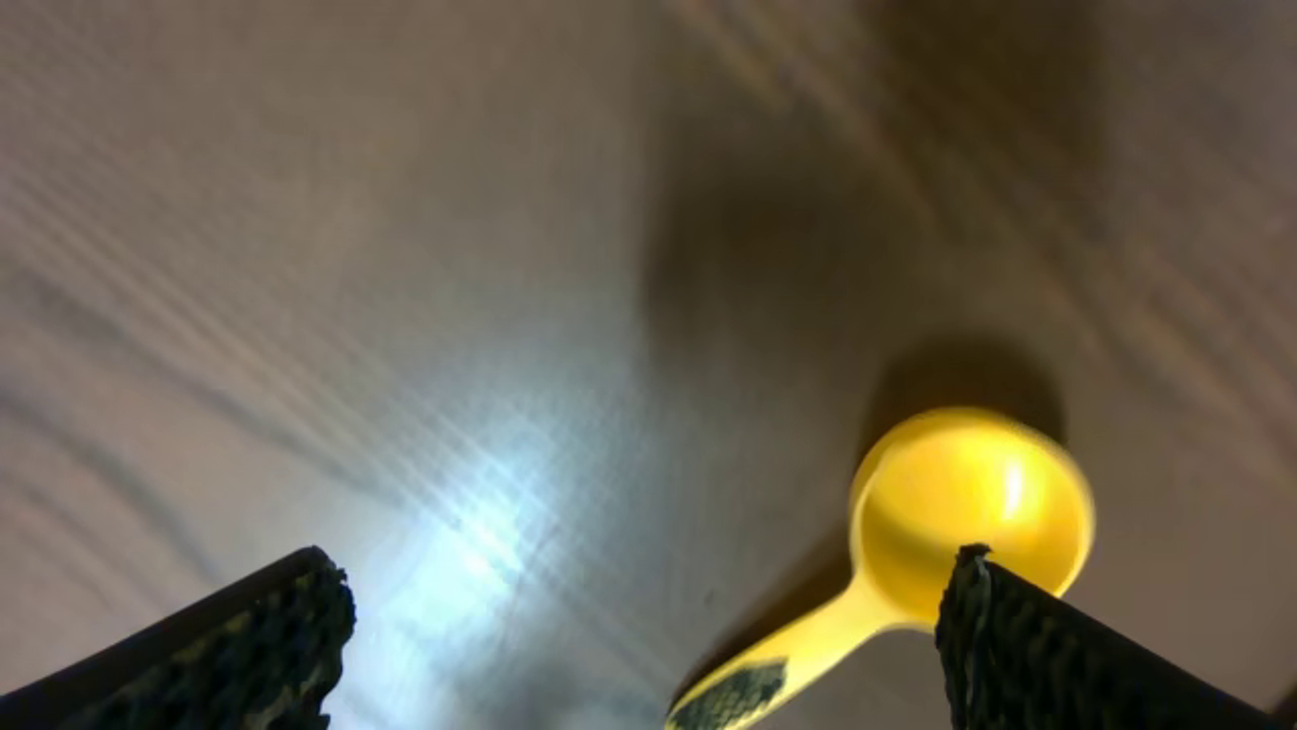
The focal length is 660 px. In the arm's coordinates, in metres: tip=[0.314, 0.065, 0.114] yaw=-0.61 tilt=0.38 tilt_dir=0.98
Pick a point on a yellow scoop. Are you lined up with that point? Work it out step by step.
Yellow scoop: pixel (965, 479)
Where the gripper would land: (651, 439)
Error right in the picture ≈ 0.101 m
Error up in the picture ≈ -0.010 m
Picture right, in the arm's axes = (cos(yaw), sin(yaw)) = (cos(-0.61), sin(-0.61)) = (0.820, -0.573)
Picture up, in the arm's axes = (-sin(yaw), cos(yaw)) = (0.573, 0.820)
Move = error right · picture right + error up · picture up = 0.101 · (0.820, -0.573) + (-0.010) · (0.573, 0.820) = (0.077, -0.066) m
Goal = tip + move = (0.314, 0.065) + (0.077, -0.066) = (0.391, -0.001) m
Length of the move = √(0.077² + (-0.066)²) = 0.101 m
Lined up (within 0.02 m)? 0.101 ≥ 0.02, so no
